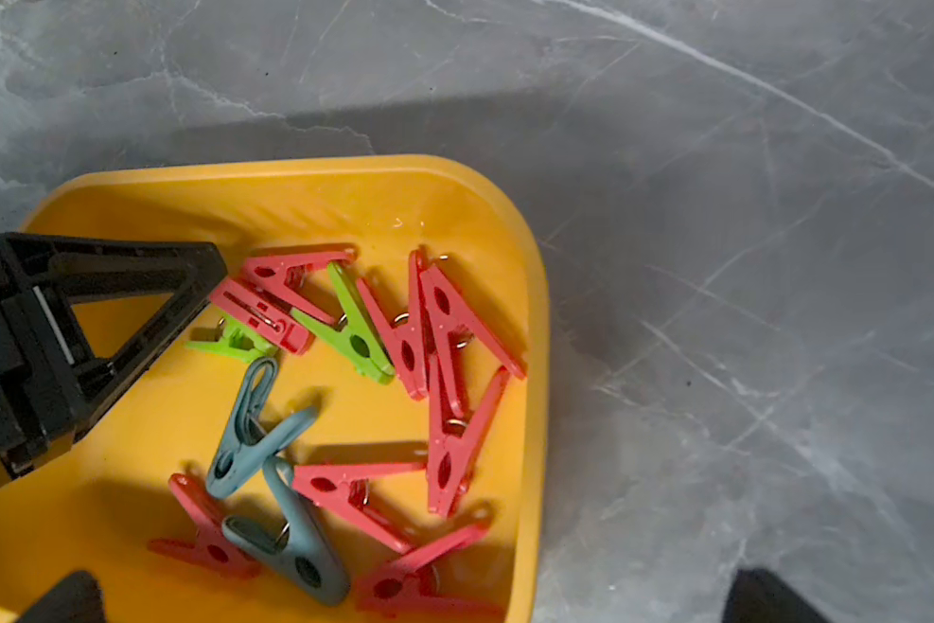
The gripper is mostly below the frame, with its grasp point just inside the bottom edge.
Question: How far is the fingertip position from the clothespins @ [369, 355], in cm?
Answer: 17.0 centimetres

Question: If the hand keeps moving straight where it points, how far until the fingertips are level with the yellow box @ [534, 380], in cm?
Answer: 8.3 centimetres

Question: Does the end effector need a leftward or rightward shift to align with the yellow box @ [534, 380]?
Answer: Right

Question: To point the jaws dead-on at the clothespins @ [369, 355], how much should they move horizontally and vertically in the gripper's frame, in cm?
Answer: Left: 1.4 centimetres / down: 6.9 centimetres

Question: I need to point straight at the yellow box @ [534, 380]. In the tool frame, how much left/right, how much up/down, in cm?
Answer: Right: 3.7 centimetres / down: 2.5 centimetres

